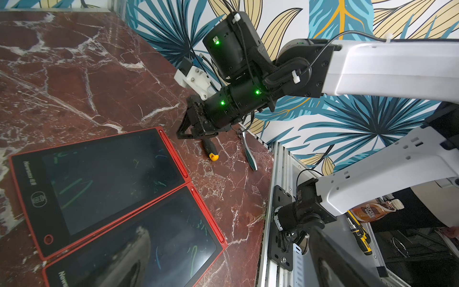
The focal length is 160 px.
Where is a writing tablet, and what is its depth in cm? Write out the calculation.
Location: (85, 183)
Endpoints: (79, 142), (117, 221)
Size in the image = √((117 - 79)² + (221 - 142)²) = 88 px
Real size ≈ 14.2 cm
Depth = focal length × real size / size in the image = 160 × 14.2 / 88 = 25.8 cm
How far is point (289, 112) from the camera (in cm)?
59.4
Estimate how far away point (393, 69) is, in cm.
18.4
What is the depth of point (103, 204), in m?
0.249
